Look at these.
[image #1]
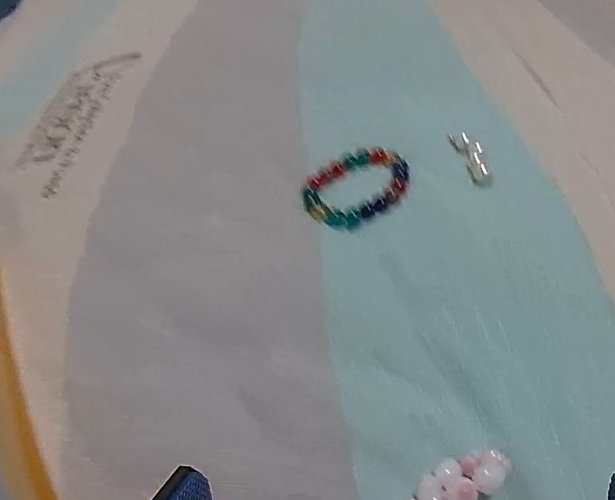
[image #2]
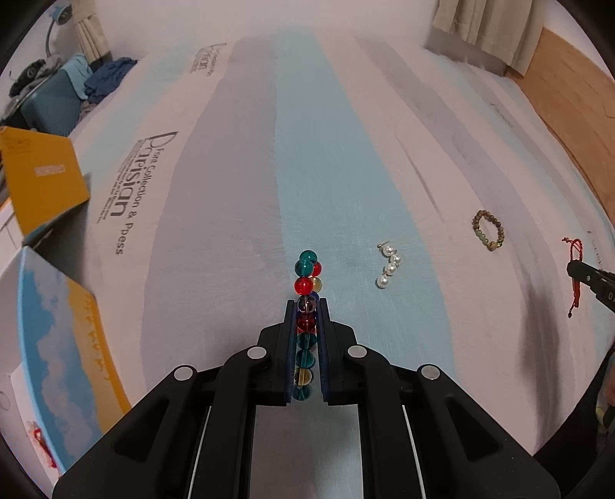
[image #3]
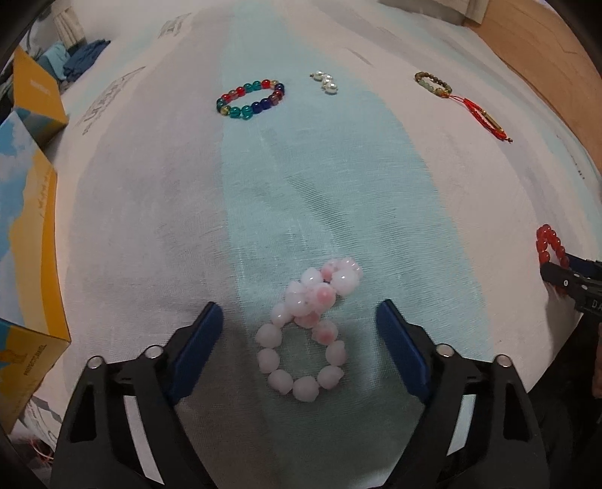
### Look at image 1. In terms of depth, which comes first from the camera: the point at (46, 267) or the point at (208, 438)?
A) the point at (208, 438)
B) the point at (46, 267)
A

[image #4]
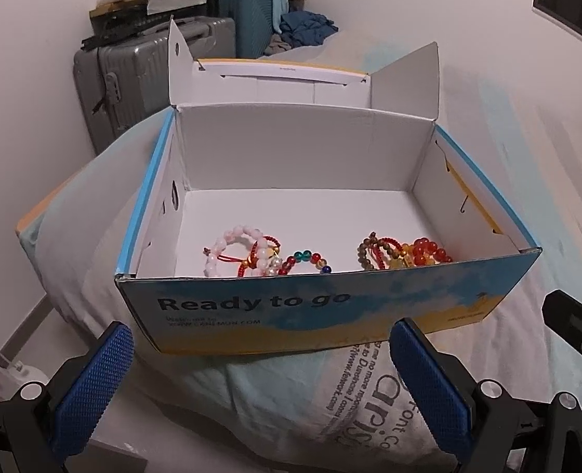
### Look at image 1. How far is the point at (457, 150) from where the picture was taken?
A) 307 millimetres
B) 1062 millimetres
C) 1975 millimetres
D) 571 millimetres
A

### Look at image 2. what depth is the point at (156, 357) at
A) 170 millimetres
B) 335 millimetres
A

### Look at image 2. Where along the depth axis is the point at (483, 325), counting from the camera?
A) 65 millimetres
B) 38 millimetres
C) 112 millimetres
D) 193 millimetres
D

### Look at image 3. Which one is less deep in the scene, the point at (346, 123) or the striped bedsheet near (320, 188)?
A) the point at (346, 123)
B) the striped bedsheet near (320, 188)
B

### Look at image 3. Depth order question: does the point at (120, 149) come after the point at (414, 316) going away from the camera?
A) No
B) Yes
B

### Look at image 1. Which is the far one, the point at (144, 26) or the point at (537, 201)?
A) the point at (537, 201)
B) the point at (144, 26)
B

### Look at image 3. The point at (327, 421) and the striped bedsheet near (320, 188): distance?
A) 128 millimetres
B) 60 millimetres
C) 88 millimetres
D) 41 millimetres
A

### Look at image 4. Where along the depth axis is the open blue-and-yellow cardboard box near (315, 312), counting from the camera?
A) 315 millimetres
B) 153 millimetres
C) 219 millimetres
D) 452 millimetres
C

